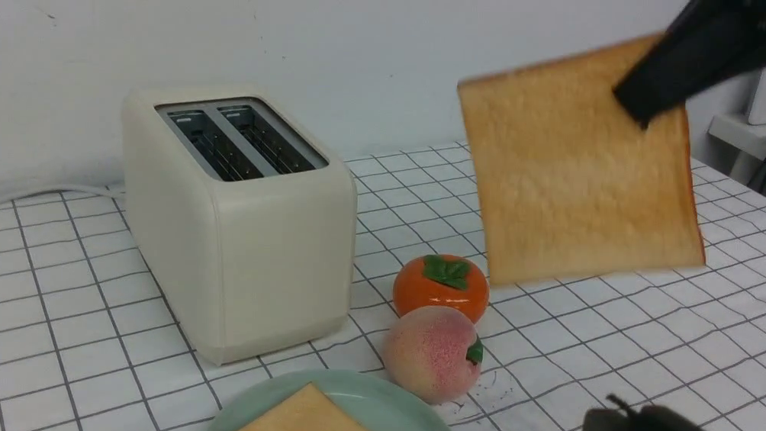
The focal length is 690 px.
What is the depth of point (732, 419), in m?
0.58
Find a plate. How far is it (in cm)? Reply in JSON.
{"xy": [391, 413], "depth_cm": 51.8}
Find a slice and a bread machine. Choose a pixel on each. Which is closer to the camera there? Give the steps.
Slice: pixel (584, 178), depth ~ 36.8 cm
Bread machine: pixel (238, 188), depth ~ 45.7 cm
Depths: 36.8 < 45.7
Answer: slice
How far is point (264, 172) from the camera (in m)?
0.49
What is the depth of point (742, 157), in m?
1.19
